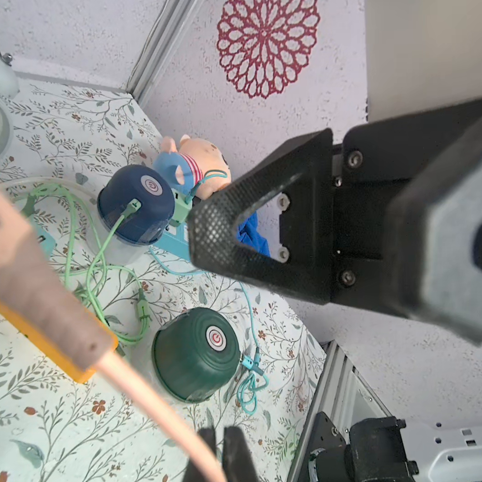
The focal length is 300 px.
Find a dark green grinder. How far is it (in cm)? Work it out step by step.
Position in the image: (195, 347)
Edges: (159, 379), (233, 331)
Apparent size = sqrt((233 - 159)^2 + (379 - 331)^2) = 88 px
Real size: about 8.9 cm
Distance from the camera = focal length * real size / apparent size = 300 * 8.9 / 88 = 30.3 cm
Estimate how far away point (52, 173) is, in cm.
42.3
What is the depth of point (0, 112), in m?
0.30
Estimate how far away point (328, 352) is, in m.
0.67
